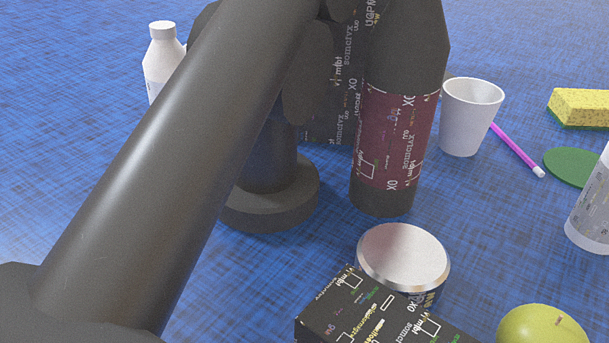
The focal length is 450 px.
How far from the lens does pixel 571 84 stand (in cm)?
79.7

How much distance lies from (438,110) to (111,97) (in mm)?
505

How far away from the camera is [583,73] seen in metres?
0.837

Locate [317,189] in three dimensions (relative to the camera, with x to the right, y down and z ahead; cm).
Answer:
(1.4, 2.0, 48.9)

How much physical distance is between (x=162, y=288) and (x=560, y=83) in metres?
0.806

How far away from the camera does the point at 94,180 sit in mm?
531

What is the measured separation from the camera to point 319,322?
0.935 feet

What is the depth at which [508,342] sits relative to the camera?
0.334m

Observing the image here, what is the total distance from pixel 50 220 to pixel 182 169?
1.005ft

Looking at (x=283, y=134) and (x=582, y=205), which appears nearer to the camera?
(x=283, y=134)

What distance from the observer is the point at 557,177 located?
0.569m

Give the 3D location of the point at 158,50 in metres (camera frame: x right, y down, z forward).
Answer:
(-0.173, -0.144, 0.533)

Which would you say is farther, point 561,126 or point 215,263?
point 561,126

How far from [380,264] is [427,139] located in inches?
5.52

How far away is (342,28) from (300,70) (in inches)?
6.48

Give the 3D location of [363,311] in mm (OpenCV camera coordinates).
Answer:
(39, 91, 293)

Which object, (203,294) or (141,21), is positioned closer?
(203,294)

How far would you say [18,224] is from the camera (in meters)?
0.468

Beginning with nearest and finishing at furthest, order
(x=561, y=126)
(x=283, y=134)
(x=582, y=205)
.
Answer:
1. (x=283, y=134)
2. (x=582, y=205)
3. (x=561, y=126)

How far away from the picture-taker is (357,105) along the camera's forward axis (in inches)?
22.65

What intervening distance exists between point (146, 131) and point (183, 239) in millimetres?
68

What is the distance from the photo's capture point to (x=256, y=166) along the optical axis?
447mm

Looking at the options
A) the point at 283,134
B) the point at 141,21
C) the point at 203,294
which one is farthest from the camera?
the point at 141,21
